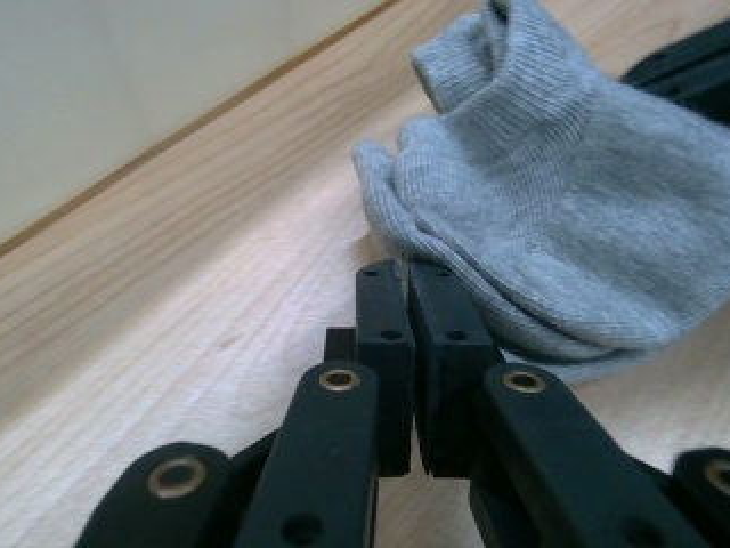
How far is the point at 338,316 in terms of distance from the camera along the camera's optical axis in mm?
121

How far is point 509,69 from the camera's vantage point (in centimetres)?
9.5

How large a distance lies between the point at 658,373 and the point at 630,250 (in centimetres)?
3.7

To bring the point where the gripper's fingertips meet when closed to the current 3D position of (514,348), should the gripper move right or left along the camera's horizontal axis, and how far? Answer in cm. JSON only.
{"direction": "right", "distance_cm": 2.2}

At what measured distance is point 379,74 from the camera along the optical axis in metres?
0.173

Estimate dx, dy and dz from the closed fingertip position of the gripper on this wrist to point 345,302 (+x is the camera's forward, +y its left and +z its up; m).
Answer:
(0.010, 0.012, -0.001)

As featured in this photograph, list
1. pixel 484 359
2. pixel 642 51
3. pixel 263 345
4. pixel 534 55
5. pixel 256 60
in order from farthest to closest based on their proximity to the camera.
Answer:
pixel 642 51
pixel 256 60
pixel 263 345
pixel 534 55
pixel 484 359

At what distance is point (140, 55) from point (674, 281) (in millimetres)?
131

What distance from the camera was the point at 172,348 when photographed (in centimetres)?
11.5

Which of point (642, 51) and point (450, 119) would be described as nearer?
point (450, 119)

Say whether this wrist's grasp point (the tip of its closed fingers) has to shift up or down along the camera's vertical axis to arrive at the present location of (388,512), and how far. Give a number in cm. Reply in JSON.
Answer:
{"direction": "down", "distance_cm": 4.0}

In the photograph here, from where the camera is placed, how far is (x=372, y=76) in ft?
0.567

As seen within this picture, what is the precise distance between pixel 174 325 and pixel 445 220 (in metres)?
0.069

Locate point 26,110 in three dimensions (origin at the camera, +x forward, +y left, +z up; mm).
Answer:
(108, 76, 37)

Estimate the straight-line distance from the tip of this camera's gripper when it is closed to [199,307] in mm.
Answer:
49

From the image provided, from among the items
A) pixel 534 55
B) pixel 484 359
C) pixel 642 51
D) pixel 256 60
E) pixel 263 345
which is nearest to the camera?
pixel 484 359

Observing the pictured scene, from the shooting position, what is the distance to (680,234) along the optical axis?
0.095 meters

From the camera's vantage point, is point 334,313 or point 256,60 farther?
point 256,60

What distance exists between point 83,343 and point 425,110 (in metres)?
0.122

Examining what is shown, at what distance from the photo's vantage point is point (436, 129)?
10.4 centimetres

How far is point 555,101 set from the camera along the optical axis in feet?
0.311

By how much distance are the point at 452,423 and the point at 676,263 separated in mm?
57

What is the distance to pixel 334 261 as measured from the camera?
0.130 meters

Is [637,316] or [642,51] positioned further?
[642,51]

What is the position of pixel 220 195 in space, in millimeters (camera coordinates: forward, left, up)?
(141, 42, 23)

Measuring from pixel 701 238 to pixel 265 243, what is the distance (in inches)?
3.85

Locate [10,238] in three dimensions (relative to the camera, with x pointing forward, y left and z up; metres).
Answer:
(0.125, 0.092, 0.009)
